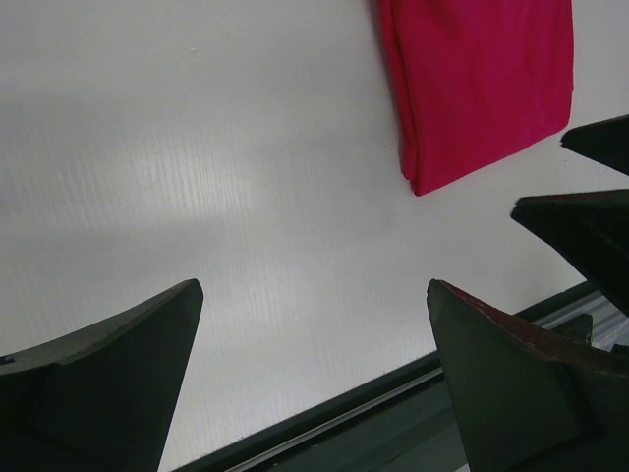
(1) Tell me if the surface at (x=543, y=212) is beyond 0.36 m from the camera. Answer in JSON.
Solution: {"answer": false}
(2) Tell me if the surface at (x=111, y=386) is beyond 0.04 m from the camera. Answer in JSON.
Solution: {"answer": true}
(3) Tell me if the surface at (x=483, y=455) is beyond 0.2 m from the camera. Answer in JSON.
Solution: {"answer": false}
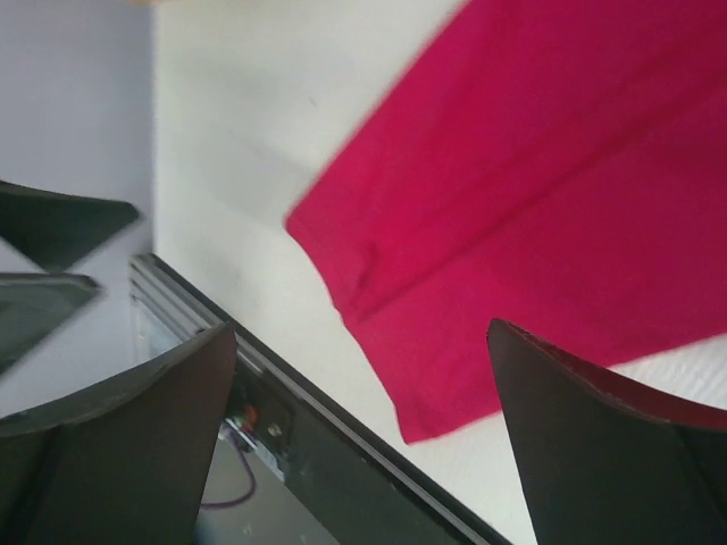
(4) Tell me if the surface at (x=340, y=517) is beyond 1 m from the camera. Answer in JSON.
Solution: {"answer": false}
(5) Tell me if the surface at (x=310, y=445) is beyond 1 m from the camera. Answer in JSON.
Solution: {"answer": false}
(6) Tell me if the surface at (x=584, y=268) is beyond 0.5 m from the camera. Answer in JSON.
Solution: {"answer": false}
